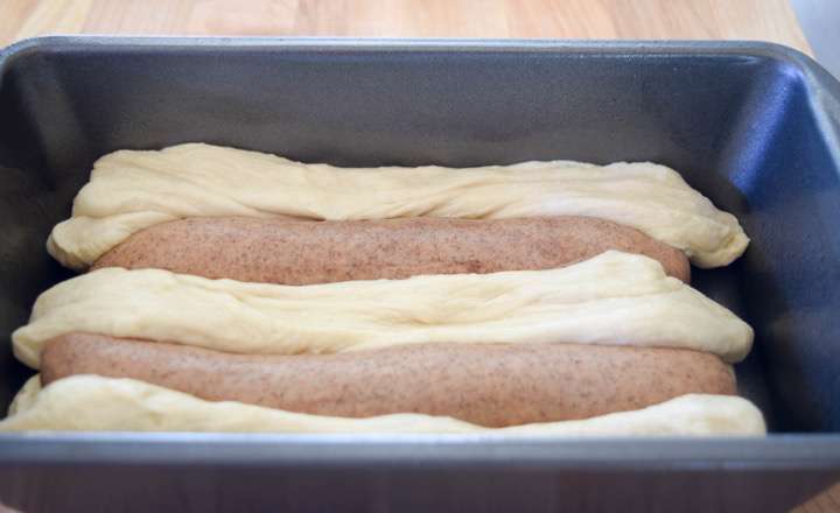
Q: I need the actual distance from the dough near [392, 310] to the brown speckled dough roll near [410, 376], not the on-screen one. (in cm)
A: About 2.7 centimeters
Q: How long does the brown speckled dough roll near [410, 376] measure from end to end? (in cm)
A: About 18.1 centimeters
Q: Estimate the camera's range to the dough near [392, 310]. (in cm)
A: About 31.9 centimeters
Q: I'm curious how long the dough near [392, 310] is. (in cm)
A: About 20.2 centimeters
